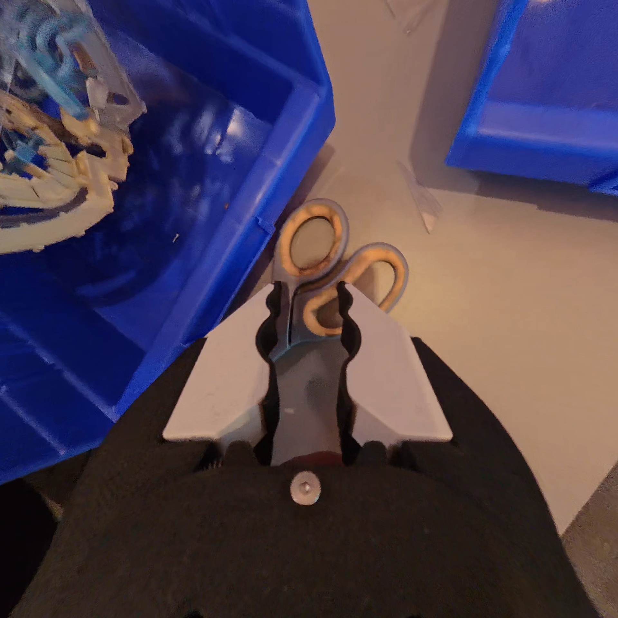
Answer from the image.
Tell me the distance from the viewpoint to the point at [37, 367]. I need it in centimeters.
It's roughly 14.6 centimeters from the lens.
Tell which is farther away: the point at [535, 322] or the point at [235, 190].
The point at [235, 190], I'd say.
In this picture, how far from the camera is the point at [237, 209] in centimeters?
Close to 12.3 centimeters.
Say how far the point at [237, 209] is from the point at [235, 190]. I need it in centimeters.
6.1 centimeters or so.
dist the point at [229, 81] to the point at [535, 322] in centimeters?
Just about 22.1 centimeters.
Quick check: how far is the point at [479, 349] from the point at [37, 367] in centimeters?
Just about 25.3 centimeters.
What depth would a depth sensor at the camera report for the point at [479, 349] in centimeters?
15.2 centimeters from the camera.
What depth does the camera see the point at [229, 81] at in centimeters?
Depth: 14.9 centimeters.
